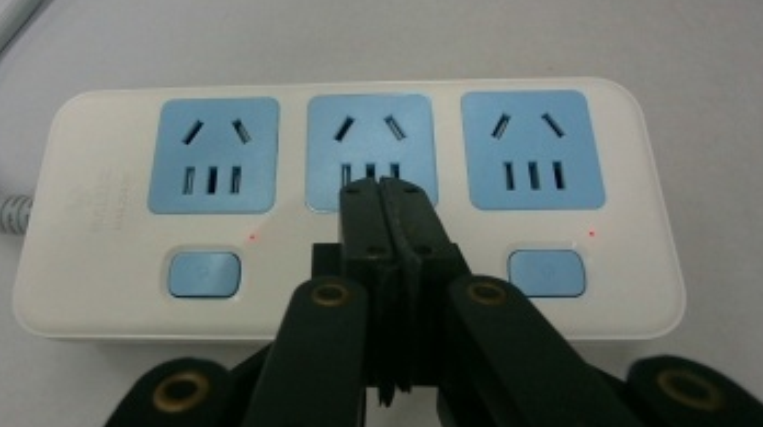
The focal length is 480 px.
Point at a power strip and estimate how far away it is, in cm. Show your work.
Pixel: (93, 193)
Opposite edges: (31, 209), (665, 209)
Apparent span = 665 - 31 = 634 px
Actual span ~ 16.5 cm
Depth = focal length * actual span / apparent span = 480 * 16.5 / 634 = 12.5 cm
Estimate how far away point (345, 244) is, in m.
0.080
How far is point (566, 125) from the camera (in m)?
0.127
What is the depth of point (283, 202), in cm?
12.5
